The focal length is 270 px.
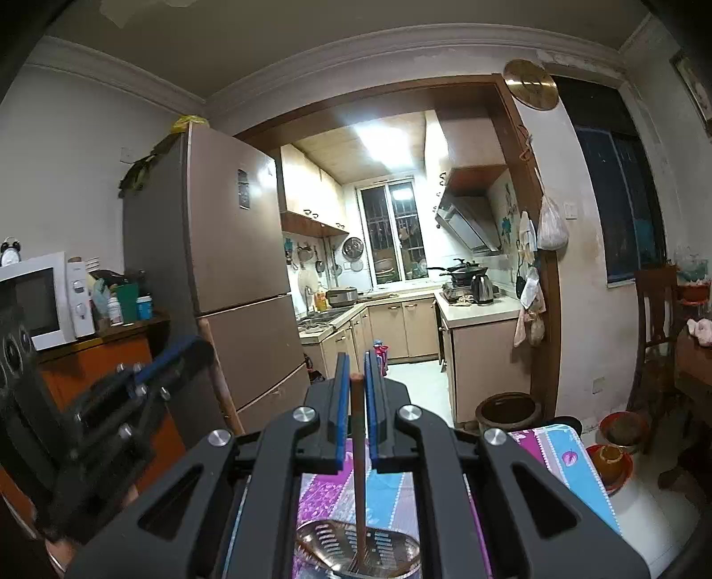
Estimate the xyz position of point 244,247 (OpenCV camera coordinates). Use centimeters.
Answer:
(-44.4, -18.2, 99.3)

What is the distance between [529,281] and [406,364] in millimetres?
2062

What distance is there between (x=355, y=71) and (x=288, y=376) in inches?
65.83

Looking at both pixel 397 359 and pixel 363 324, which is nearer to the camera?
pixel 363 324

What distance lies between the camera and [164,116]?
1093 millimetres

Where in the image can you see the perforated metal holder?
(351, 551)

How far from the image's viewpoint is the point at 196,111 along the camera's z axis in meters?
1.304

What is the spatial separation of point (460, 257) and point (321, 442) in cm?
338.4

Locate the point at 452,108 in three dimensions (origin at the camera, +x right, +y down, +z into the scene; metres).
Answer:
(0.589, -1.160, 1.346)

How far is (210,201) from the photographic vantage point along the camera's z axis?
0.821 meters

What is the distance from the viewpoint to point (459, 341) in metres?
1.515

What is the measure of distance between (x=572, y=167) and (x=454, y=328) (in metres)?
1.163

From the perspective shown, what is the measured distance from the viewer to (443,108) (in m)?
1.355

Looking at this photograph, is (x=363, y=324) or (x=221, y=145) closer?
(x=221, y=145)

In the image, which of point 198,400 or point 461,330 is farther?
point 461,330

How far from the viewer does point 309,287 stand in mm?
2893

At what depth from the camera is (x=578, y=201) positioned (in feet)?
3.303

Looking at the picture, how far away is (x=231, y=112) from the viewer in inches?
53.94
